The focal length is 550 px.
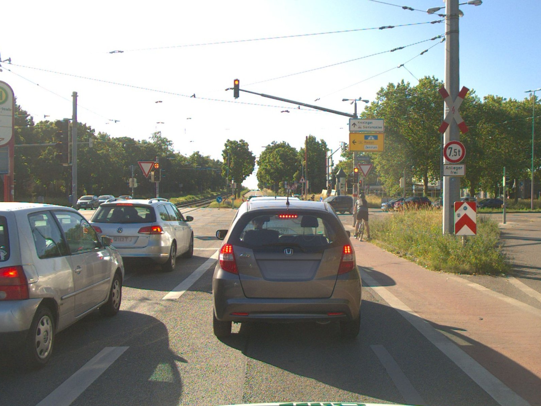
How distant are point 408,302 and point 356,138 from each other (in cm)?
2214

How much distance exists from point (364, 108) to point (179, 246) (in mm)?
70227

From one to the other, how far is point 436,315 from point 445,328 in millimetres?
613

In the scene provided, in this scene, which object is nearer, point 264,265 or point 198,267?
point 264,265

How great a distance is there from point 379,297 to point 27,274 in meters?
5.60

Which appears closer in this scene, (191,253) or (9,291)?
(9,291)

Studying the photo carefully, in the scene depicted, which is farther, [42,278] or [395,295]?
[395,295]

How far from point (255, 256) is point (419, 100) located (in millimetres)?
74102

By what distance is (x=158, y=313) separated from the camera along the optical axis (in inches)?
290

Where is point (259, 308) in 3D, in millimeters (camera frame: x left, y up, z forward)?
(116, -1042, 5660)

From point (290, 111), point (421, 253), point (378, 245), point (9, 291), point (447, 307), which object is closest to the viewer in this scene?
point (9, 291)

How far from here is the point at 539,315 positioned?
7.38 metres

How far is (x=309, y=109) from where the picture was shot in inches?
993

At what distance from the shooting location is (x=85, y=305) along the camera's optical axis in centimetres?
609

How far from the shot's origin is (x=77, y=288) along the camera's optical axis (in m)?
5.71

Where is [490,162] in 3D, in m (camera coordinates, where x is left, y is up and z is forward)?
(-31.66, 5.58, 77.18)

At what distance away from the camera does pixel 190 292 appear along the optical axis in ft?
29.8

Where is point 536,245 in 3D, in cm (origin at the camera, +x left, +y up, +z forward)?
(-925, -142, 1863)

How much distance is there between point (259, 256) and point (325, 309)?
0.86 m

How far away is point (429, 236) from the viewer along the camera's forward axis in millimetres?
15817

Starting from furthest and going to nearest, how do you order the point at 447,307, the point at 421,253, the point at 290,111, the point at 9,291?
the point at 290,111 > the point at 421,253 > the point at 447,307 > the point at 9,291

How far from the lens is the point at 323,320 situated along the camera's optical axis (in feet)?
18.4

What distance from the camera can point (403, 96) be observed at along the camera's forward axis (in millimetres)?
77349
